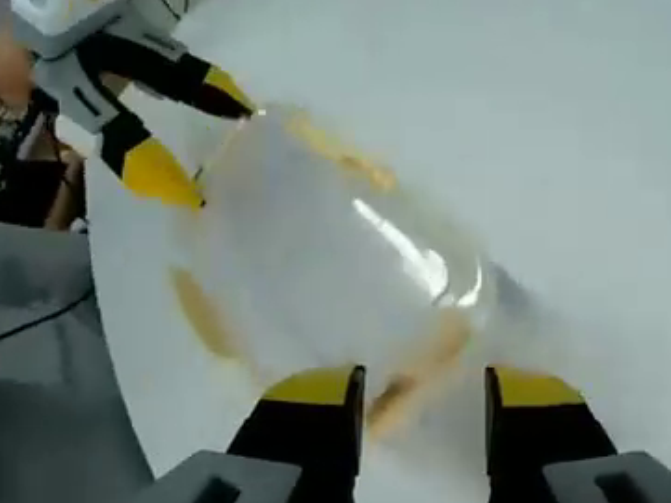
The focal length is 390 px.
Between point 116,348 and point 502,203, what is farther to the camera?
point 116,348

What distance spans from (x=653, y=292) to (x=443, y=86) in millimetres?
188

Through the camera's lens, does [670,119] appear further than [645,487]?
Yes

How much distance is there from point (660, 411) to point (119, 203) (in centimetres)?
55.7

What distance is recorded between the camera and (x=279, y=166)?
30.5 cm

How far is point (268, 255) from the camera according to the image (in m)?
0.28

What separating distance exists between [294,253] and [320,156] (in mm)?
74

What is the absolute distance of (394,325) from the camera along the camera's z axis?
21.4cm

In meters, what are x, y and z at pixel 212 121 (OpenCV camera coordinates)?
(-0.134, -0.132, 0.388)

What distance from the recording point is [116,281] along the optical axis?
0.40 metres

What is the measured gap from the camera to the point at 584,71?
190 mm

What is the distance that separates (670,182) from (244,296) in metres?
0.28

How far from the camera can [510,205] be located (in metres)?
0.20

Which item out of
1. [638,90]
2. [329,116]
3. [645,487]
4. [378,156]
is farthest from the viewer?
[329,116]

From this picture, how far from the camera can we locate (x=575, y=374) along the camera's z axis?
156 mm

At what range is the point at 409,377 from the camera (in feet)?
0.66

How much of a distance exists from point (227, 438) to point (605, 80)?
0.35 metres

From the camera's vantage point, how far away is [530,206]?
190mm

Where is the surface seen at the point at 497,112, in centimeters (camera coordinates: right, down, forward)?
(9.8, -8.5, 21.7)

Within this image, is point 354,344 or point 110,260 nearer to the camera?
point 354,344

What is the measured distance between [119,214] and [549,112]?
1.559 feet

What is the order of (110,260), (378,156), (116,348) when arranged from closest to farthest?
(378,156)
(116,348)
(110,260)

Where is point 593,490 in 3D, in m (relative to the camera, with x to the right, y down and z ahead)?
(0.038, 0.042, 0.045)
